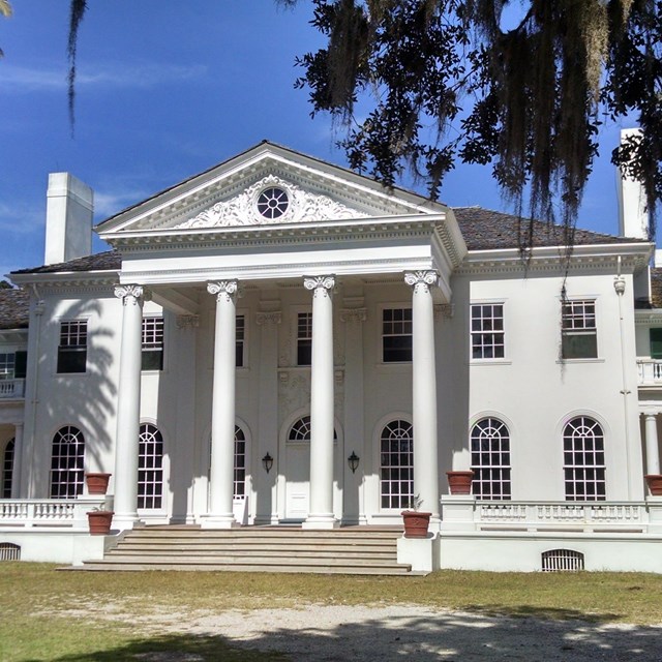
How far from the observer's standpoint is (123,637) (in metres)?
13.1

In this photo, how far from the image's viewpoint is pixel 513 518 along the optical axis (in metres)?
24.1

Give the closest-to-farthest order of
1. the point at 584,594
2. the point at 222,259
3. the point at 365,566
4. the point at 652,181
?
1. the point at 652,181
2. the point at 584,594
3. the point at 365,566
4. the point at 222,259

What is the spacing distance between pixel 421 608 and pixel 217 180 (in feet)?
47.4

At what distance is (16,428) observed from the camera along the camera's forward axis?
33000 millimetres

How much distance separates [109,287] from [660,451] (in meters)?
18.0

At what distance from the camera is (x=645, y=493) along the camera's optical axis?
27.4m

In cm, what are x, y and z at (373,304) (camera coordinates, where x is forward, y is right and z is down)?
(3003, 128, -79)

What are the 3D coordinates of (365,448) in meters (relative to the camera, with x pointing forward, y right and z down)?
(29.53, 1.02, 3.45)

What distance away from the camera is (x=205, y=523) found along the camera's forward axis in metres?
25.7

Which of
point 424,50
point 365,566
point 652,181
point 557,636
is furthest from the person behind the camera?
point 365,566

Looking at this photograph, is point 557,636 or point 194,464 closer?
point 557,636

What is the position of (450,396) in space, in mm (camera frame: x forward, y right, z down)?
(29172, 3473, 1909)

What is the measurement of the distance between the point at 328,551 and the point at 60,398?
40.5 feet

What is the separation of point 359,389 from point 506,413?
14.2 feet

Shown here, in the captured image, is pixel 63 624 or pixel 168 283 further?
pixel 168 283

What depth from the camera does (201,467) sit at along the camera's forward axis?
30453 mm

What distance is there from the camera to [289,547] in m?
24.0

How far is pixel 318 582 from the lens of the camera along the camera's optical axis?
20203mm

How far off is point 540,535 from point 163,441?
1266 cm

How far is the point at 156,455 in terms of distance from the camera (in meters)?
31.3

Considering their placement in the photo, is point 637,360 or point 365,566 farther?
point 637,360

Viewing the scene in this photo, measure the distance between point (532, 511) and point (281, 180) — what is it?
10917 mm
